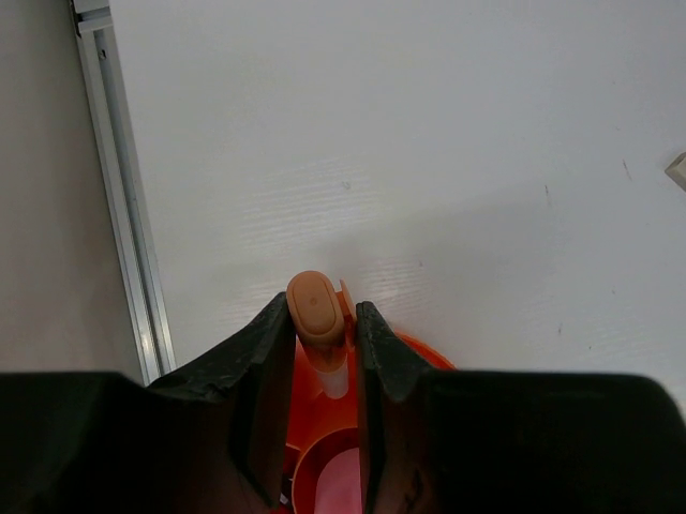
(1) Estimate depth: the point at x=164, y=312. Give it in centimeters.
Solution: 33.2cm
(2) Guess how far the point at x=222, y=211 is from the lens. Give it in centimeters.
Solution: 32.4cm
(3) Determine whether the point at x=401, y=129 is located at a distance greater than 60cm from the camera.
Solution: nope
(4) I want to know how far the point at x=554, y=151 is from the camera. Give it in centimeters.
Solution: 32.2cm
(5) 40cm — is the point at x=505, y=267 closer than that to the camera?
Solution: yep
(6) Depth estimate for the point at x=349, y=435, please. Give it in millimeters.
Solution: 194mm
